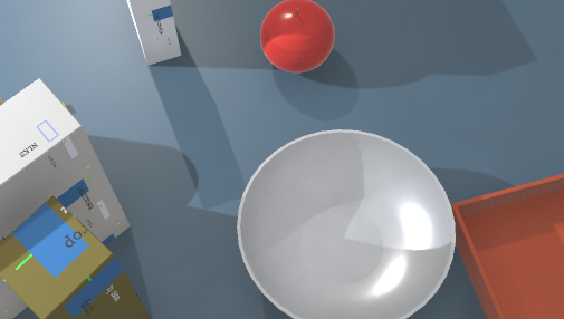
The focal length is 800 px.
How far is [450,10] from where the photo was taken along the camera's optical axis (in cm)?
91.1

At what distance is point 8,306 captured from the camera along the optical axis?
73.3 cm

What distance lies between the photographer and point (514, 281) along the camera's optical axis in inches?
30.42

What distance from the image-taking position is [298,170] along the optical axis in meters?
0.80

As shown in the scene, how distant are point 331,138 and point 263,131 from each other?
0.09 m

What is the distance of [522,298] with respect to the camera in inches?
30.14

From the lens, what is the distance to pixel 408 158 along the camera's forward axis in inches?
30.60

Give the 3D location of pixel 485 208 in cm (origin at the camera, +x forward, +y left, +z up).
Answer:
(79.8, -19.7, -4.7)

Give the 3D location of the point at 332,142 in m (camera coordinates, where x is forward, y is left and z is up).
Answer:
(0.793, -0.049, 0.017)

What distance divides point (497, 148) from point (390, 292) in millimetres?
195

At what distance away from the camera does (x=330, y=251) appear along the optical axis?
0.78 m

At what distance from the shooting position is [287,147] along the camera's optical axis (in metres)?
0.78

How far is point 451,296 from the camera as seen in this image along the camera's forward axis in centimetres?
77.0

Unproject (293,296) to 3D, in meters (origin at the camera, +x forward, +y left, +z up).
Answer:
(0.752, -0.010, -0.127)
